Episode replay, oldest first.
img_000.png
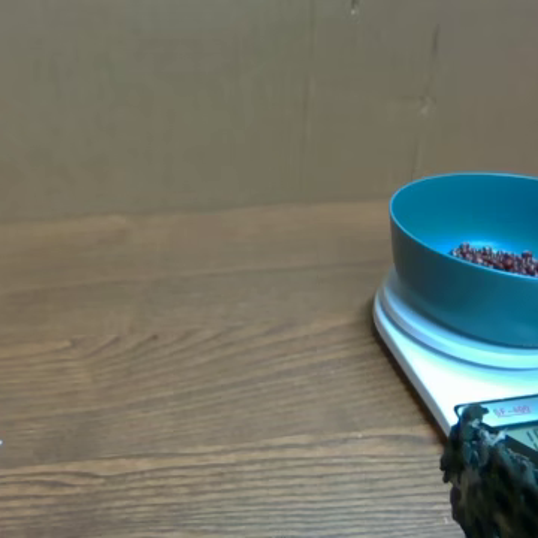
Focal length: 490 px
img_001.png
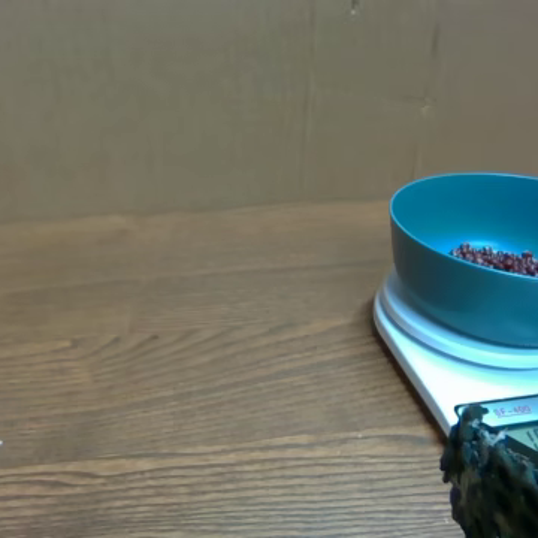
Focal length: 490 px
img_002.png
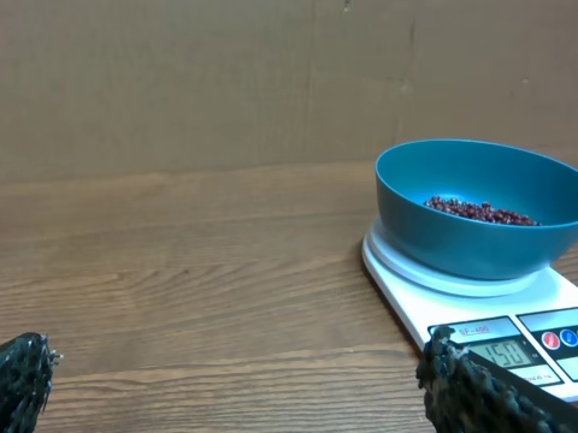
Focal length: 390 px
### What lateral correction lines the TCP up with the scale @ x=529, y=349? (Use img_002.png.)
Right: 8.2 inches.

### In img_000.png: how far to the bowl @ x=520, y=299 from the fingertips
9.8 inches.

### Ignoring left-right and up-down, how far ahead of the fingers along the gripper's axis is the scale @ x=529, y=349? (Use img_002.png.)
5.4 inches.

